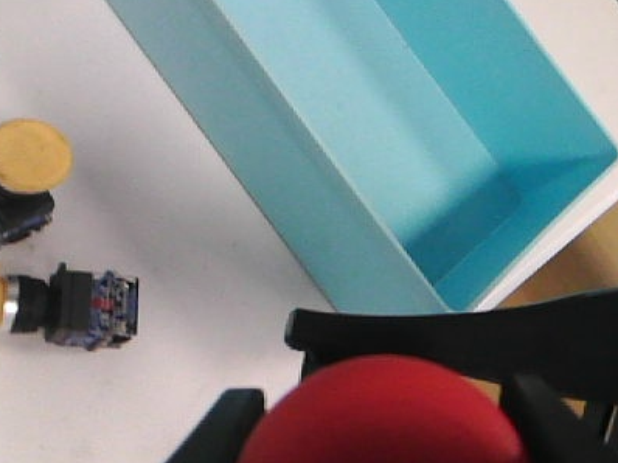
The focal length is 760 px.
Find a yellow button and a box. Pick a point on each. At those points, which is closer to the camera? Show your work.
Yellow button: pixel (28, 156), depth ~ 36.7 cm
Box: pixel (311, 5), depth ~ 59.8 cm
Compare the depths: 36.7 < 59.8
Closer: yellow button
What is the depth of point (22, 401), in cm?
39.2
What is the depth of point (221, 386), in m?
0.453
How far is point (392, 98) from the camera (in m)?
0.610
